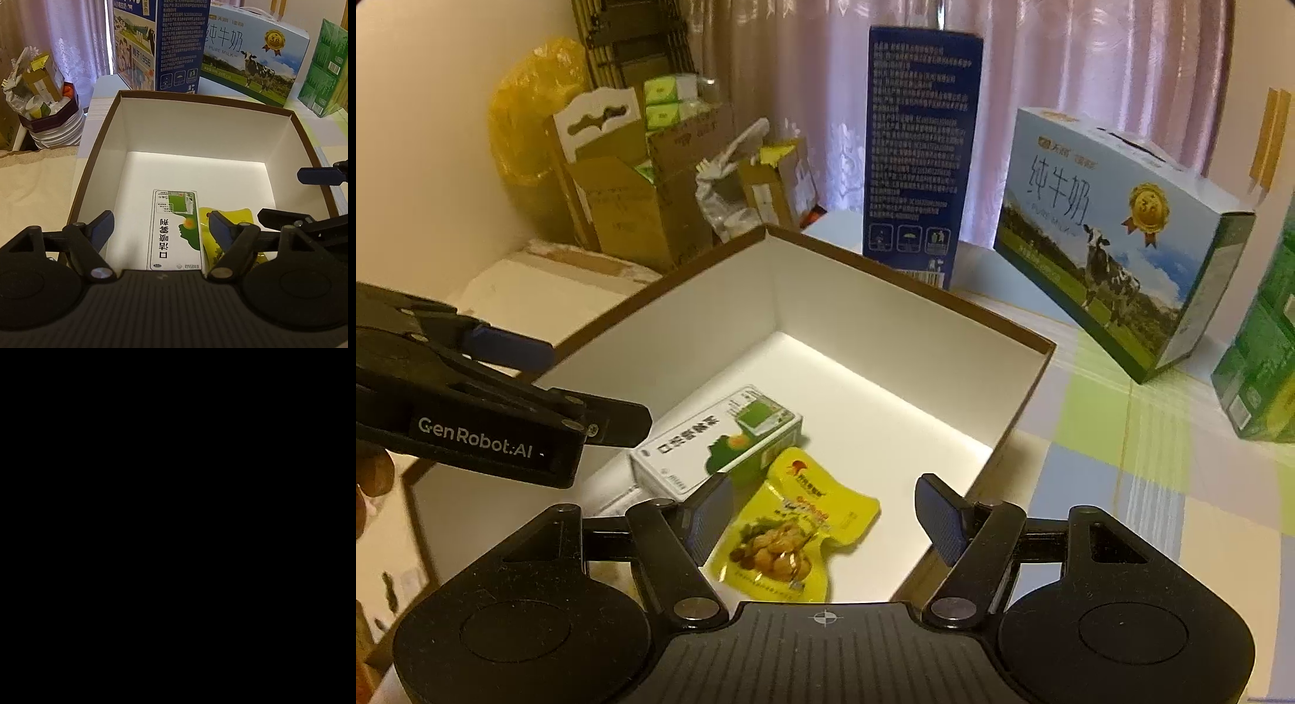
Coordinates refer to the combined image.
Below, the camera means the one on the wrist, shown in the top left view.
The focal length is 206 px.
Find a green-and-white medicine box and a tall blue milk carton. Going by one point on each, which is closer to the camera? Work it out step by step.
Green-and-white medicine box: at (175, 229), depth ≈ 20.4 cm
Tall blue milk carton: at (165, 36), depth ≈ 25.1 cm
Comparison: 20.4 < 25.1
Closer to the camera: green-and-white medicine box
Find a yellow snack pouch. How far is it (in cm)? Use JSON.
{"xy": [239, 215], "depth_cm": 25.4}
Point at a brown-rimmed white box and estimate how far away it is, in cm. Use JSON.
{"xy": [203, 100], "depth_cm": 24.3}
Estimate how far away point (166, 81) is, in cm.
31.8
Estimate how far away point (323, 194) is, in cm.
16.5
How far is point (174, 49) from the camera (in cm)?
27.6
